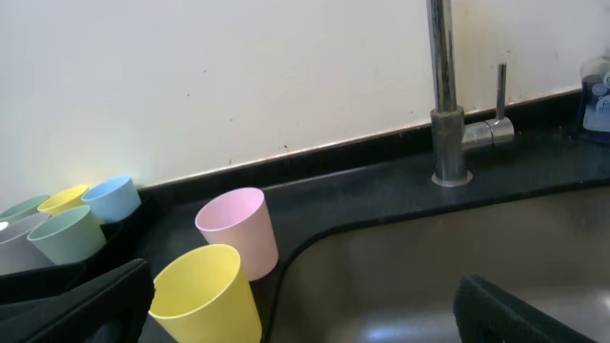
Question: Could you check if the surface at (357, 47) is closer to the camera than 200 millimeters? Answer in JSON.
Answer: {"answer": false}

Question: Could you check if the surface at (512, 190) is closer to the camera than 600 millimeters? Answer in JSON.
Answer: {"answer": true}

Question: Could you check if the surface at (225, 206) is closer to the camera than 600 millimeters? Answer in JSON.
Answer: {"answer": true}

